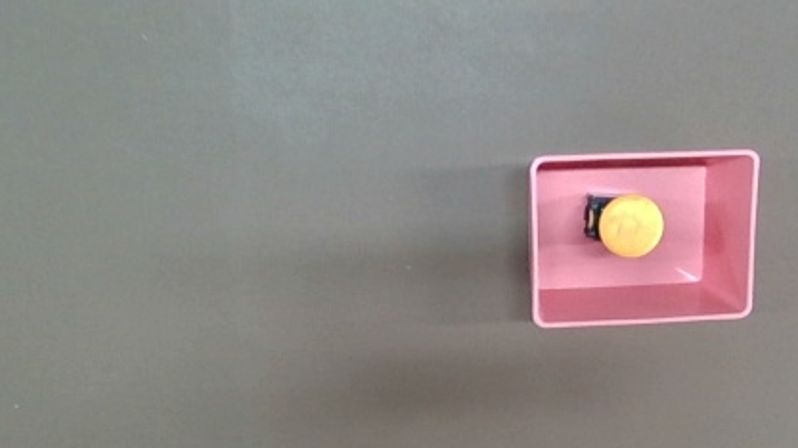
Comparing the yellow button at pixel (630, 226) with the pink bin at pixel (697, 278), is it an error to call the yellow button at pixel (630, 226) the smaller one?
No.
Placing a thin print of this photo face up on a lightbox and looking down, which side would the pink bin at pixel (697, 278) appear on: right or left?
Right.
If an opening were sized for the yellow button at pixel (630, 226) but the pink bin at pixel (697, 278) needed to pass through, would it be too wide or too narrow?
Too narrow.
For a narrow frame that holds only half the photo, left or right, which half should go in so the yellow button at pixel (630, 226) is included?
Right.
